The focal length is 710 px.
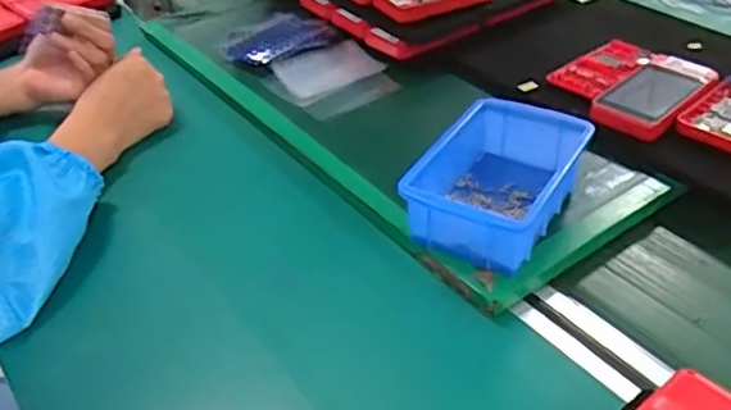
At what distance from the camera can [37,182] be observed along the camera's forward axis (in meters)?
0.570

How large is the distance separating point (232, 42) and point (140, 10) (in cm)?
21.7

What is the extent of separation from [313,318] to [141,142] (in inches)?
13.41

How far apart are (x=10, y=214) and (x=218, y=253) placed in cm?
29.6

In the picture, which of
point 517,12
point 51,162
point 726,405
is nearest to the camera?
point 726,405

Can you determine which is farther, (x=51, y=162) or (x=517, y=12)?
(x=517, y=12)

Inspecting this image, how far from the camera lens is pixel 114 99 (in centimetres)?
67.0

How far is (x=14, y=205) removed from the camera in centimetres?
55.4

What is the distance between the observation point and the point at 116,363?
0.811 meters

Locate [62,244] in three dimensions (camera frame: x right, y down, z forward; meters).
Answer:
(-0.233, 0.030, 0.550)

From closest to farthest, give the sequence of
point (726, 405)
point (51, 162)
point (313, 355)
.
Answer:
point (726, 405), point (51, 162), point (313, 355)

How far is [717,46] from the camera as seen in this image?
2.476 ft

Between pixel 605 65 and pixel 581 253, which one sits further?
pixel 605 65

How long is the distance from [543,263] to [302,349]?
1.652 feet

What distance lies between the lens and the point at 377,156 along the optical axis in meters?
0.749

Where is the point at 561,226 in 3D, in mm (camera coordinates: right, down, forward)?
(149, 16, 545)

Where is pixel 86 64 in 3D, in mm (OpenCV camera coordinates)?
(-272, -137, 697)

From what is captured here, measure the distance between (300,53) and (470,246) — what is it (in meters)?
0.354

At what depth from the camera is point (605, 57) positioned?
2.382ft

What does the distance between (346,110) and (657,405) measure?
17.51 inches

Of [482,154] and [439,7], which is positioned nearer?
[482,154]

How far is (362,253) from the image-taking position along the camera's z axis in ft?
2.910

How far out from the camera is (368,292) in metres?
0.922
